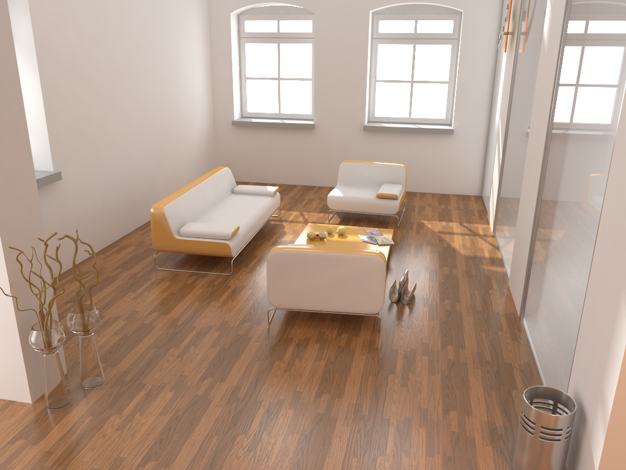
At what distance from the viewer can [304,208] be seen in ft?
24.8

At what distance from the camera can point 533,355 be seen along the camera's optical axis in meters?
3.92

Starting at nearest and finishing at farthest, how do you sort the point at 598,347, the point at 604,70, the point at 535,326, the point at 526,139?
the point at 598,347 < the point at 604,70 < the point at 535,326 < the point at 526,139

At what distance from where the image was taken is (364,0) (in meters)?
7.75

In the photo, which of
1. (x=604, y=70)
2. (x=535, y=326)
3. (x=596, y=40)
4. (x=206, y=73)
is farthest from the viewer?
(x=206, y=73)

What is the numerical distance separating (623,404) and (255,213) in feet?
14.4

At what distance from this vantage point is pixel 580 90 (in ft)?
10.7

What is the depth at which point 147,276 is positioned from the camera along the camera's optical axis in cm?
526

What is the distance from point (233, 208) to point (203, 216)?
0.41 m

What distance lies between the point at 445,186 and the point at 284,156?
8.49 ft

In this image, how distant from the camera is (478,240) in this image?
20.8 feet

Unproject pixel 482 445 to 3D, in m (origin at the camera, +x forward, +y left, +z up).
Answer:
(3.06, -0.96, -1.19)

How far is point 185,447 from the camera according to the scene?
3.02 metres

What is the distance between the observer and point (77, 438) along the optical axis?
10.1 ft

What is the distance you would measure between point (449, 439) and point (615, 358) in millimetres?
1137

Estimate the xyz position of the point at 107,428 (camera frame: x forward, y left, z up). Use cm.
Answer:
(317, 120, -113)

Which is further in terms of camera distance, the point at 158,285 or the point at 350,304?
the point at 158,285

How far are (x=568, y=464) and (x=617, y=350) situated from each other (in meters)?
0.92

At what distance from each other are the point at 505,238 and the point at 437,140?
2.89 metres

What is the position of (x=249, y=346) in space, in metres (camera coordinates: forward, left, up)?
(4.06, 0.48, -0.83)

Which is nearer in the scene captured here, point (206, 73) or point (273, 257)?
point (273, 257)

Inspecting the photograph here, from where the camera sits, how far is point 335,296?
13.7 feet

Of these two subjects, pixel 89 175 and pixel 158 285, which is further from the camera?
pixel 89 175
